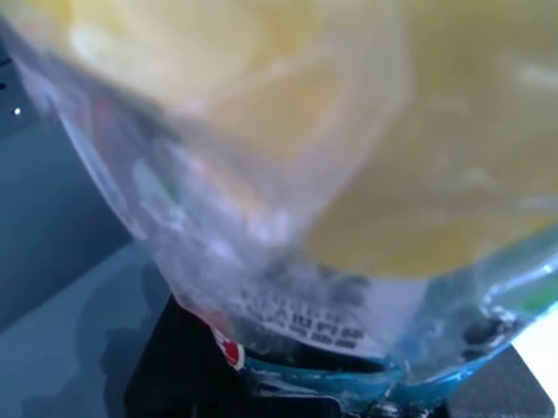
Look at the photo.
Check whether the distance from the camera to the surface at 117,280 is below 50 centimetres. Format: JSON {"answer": true}
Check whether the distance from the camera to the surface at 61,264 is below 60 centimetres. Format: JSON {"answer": true}
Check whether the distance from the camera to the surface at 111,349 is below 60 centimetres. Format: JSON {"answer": true}
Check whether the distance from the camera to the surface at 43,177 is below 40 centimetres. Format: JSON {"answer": true}
